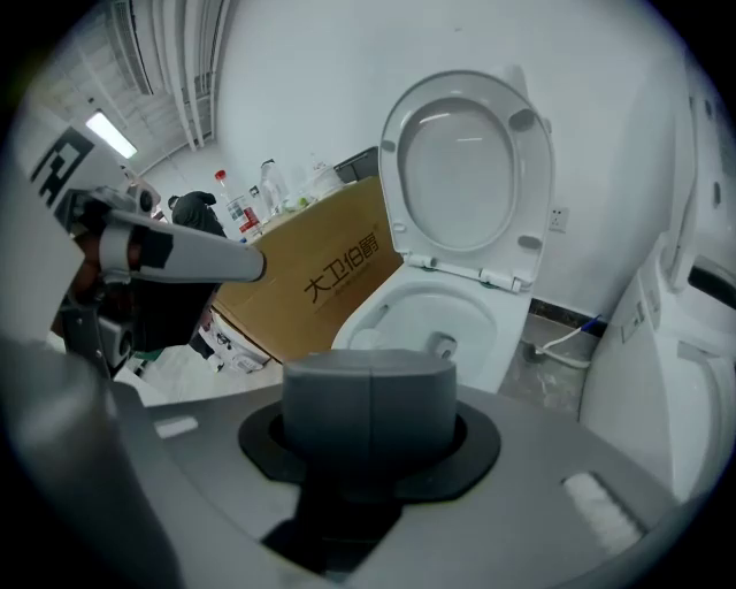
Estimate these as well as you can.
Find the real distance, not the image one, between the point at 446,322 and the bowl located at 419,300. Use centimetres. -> 10 cm
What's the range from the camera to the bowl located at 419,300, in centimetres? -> 50 cm
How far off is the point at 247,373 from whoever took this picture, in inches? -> 36 in
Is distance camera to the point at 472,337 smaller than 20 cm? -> No
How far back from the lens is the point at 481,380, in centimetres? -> 23 cm
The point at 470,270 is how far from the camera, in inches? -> 15 in
